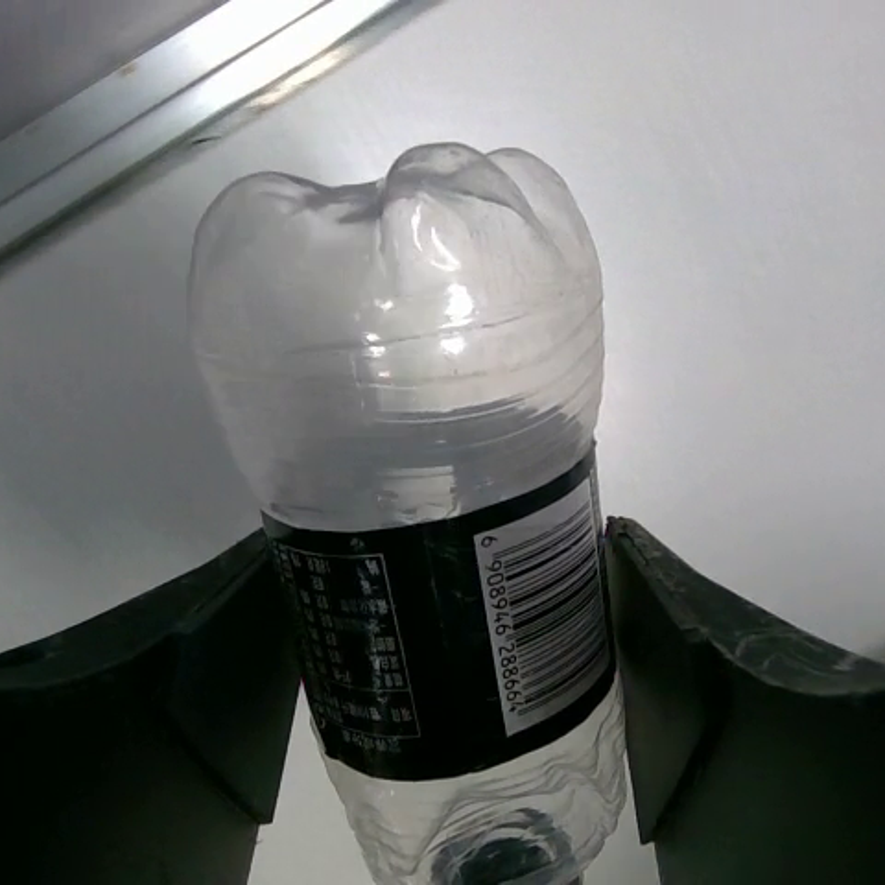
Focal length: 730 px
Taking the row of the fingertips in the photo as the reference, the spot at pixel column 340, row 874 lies below it.
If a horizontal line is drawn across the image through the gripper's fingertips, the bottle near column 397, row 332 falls above it.
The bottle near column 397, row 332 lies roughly 56 millimetres from the fingertips.
